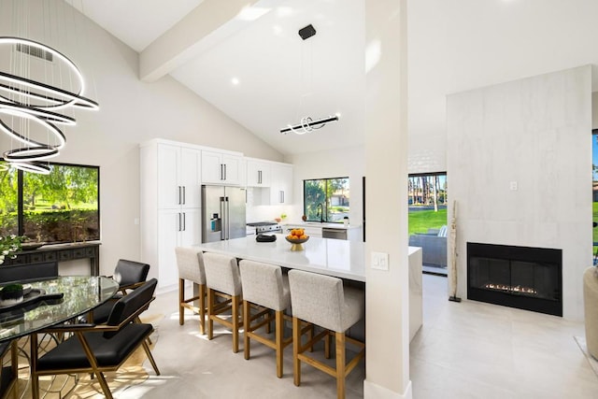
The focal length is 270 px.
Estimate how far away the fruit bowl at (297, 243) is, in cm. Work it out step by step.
Edges: (285, 239), (309, 238)
Physical size ≈ 27.5 cm
Size in pixels = √((309 − 285)² + (239 − 238)²) = 24 px
Depth = focal length × physical size ÷ size in pixels = 270 × 27.5 ÷ 24 = 309.4 cm
